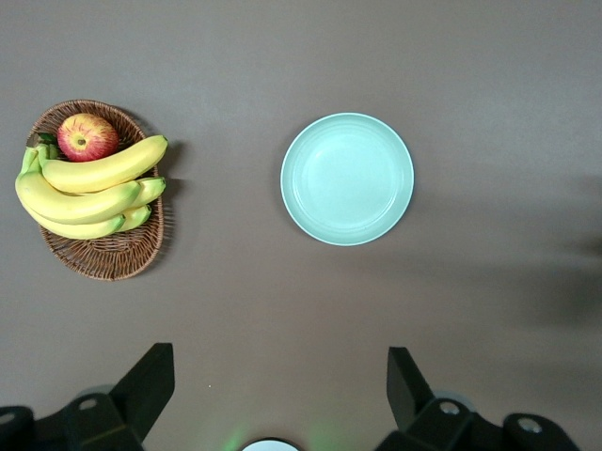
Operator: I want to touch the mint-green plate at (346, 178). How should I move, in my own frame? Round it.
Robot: 0.08 m to the right, 0.11 m up, 0.42 m forward
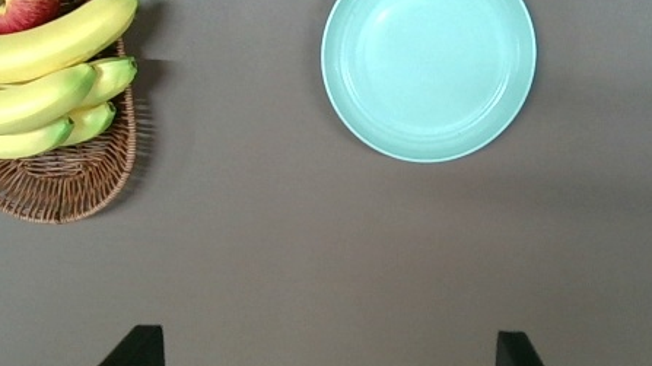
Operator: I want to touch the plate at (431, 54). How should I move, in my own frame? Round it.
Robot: 0.07 m to the right, 0.12 m up, 0.40 m forward
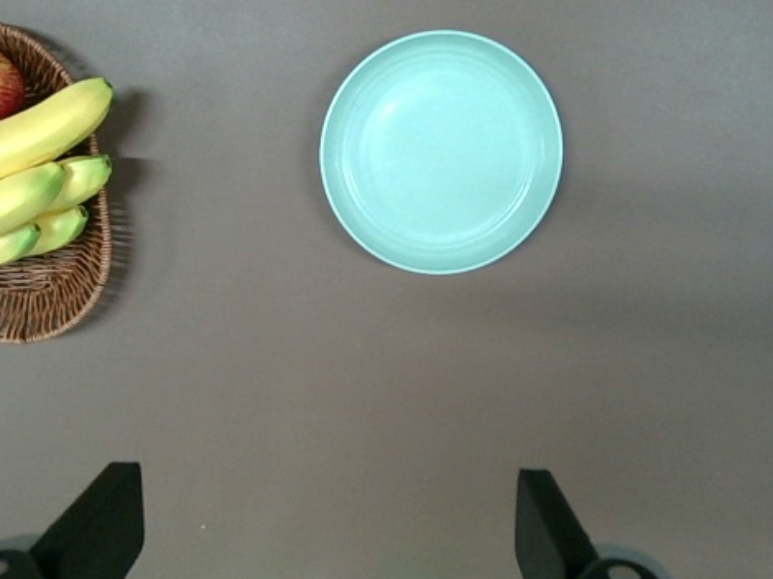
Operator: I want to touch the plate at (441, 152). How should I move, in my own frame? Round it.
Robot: 0.07 m to the right, 0.12 m up, 0.39 m forward
